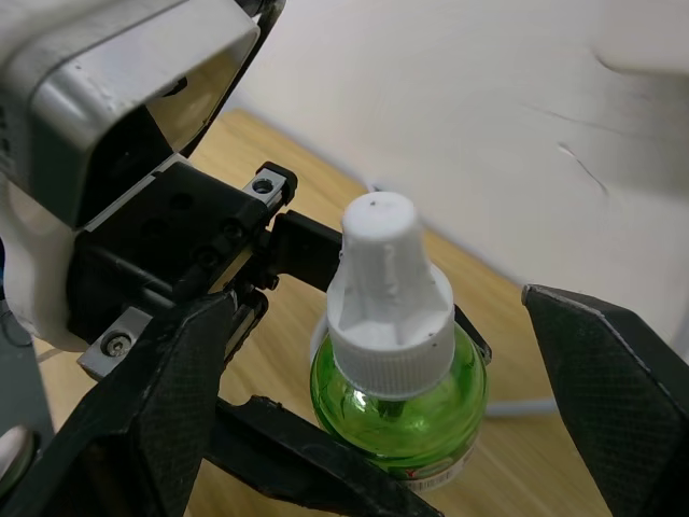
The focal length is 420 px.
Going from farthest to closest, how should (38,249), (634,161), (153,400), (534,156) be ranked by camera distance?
(534,156) > (634,161) > (38,249) > (153,400)

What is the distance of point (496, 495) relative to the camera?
7.62 inches

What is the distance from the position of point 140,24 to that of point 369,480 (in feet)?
0.322

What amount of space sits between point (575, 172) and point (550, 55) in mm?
59

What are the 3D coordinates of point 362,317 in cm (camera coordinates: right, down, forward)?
(0.4, 1.2, 9.3)

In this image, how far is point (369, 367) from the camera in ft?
0.311

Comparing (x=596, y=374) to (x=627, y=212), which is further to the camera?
(x=627, y=212)

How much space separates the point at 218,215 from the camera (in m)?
0.112

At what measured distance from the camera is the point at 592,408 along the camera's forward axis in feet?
0.245

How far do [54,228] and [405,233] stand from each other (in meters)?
0.077

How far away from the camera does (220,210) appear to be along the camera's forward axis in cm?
11.3

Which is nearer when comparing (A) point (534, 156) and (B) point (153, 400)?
(B) point (153, 400)

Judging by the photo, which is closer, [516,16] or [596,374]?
[596,374]

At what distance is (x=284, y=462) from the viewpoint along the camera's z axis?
9.6 cm

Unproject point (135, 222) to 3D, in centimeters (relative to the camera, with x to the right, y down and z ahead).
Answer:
(-5.3, -1.0, 10.5)

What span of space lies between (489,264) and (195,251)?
23.2 centimetres

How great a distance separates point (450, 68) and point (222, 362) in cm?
22.5

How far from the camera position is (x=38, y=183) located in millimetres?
76

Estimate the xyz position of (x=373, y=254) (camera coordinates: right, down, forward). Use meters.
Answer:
(0.005, -0.001, 0.082)

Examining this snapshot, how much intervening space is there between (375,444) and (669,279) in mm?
181

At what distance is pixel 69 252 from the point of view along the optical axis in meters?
0.099

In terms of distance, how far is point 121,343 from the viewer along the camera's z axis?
0.098 m

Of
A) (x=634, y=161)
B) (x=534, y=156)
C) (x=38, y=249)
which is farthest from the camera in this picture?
(x=534, y=156)
